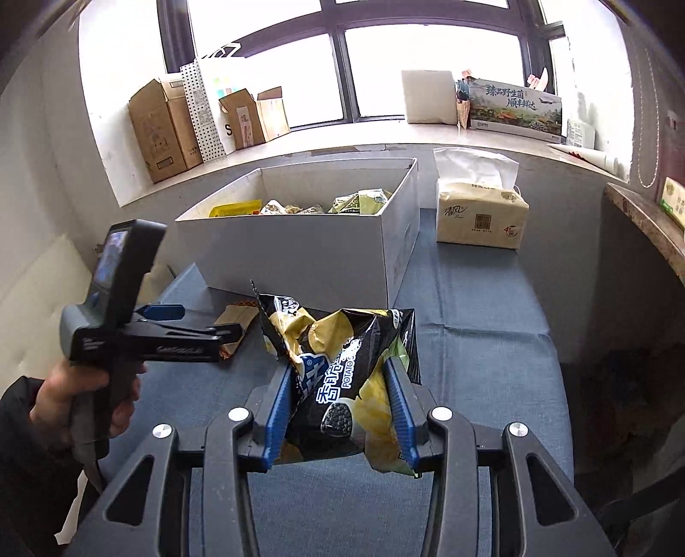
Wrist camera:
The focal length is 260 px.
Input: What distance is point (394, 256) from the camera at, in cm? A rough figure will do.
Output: Looks like 25 centimetres.
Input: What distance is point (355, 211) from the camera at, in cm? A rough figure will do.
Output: Looks like 29 centimetres.
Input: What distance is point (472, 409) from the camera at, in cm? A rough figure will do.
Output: Looks like 18 centimetres.
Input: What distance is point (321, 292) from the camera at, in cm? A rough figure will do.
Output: Looks like 28 centimetres.
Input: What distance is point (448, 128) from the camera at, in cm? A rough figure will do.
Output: Looks like 55 centimetres.
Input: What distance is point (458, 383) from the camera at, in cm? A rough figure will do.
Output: Looks like 21 centimetres.
